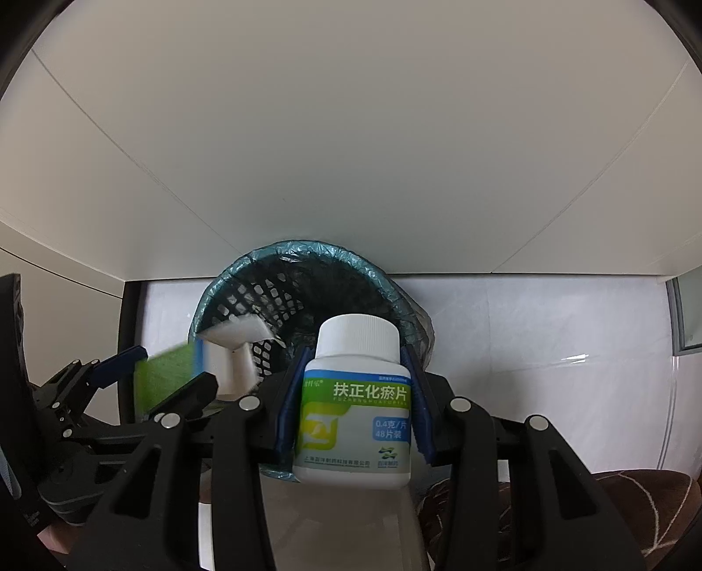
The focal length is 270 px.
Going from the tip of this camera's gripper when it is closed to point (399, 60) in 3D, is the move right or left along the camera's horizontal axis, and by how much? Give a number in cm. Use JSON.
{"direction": "right", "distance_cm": 1.9}

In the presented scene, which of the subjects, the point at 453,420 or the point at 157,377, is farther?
the point at 157,377

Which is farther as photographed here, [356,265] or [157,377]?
[356,265]

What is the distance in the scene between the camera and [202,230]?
27.9 cm

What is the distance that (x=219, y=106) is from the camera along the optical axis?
0.118m

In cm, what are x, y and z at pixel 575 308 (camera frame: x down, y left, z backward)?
(5.3, -51.9, -48.9)

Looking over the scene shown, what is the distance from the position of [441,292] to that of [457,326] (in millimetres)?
76

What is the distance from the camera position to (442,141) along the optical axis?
6.09 inches

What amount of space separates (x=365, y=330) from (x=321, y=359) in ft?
0.070

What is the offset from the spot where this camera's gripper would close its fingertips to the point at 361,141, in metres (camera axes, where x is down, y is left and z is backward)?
(-0.131, -0.001, -0.030)

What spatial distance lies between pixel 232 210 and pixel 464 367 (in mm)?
482

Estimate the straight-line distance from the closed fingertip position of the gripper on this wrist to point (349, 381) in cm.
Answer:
4.3

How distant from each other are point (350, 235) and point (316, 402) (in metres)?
0.239

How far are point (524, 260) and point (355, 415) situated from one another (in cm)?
39.5

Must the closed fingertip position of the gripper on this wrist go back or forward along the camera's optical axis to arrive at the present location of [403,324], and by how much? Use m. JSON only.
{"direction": "forward", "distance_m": 0.145}

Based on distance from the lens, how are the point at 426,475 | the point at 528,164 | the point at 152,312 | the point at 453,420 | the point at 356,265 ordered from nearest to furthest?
1. the point at 453,420
2. the point at 528,164
3. the point at 356,265
4. the point at 426,475
5. the point at 152,312

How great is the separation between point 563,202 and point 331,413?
0.894 feet

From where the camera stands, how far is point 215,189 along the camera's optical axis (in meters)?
0.204

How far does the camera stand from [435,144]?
0.158 m

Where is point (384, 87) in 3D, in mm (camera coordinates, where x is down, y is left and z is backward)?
(-106, -14, -116)

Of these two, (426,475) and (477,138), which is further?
(426,475)

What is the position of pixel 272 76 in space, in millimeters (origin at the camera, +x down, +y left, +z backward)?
(-109, 44, -105)

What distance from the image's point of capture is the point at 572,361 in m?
0.463

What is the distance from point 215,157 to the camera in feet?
0.536

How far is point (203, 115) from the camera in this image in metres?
0.123

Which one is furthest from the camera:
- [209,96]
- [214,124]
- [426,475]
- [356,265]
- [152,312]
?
[152,312]

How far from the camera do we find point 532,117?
116mm
